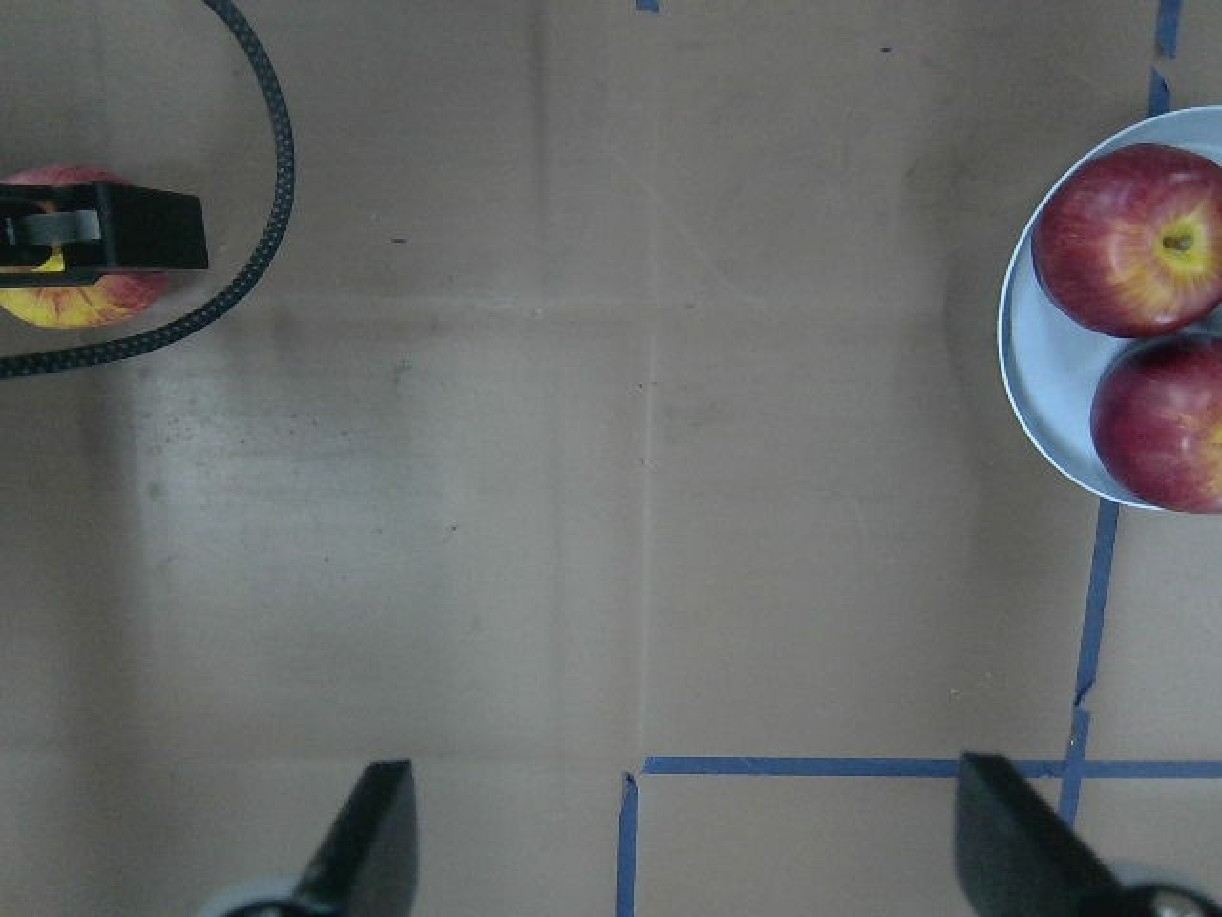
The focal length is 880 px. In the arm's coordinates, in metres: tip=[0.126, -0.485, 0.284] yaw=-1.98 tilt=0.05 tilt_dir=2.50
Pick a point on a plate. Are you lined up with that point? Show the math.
Plate: at (1054, 362)
Going straight down, the gripper lands at: (647, 496)
Gap right in the picture ≈ 0.194 m
Gap up in the picture ≈ 0.065 m
Picture right, in the arm's axes = (cos(yaw), sin(yaw)) = (cos(-1.98), sin(-1.98)) = (-0.398, -0.917)
Picture up, in the arm's axes = (-sin(yaw), cos(yaw)) = (0.917, -0.398)
Move = gap right × picture right + gap up × picture up = 0.194 × (-0.398, -0.917) + 0.065 × (0.917, -0.398) = (-0.018, -0.204) m
Target = tip + move = (0.126, -0.485) + (-0.018, -0.204) = (0.108, -0.689) m
Distance to move = √((-0.018)² + (-0.204)²) = 0.205 m
Lined up (within 0.02 m)? 0.205 ≥ 0.02, so no
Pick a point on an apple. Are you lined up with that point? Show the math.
Apple: at (1127, 239)
Going straight down, the gripper lands at: (647, 496)
Gap right in the picture ≈ 0.190 m
Gap up in the picture ≈ 0.115 m
Picture right, in the arm's axes = (cos(yaw), sin(yaw)) = (cos(-1.98), sin(-1.98)) = (-0.398, -0.917)
Picture up, in the arm's axes = (-sin(yaw), cos(yaw)) = (0.917, -0.398)
Move = gap right × picture right + gap up × picture up = 0.190 × (-0.398, -0.917) + 0.115 × (0.917, -0.398) = (0.030, -0.220) m
Target = tip + move = (0.126, -0.485) + (0.030, -0.220) = (0.156, -0.705) m
Distance to move = √(0.030² + (-0.220)²) = 0.222 m
Lined up (within 0.02 m)? 0.222 ≥ 0.02, so no
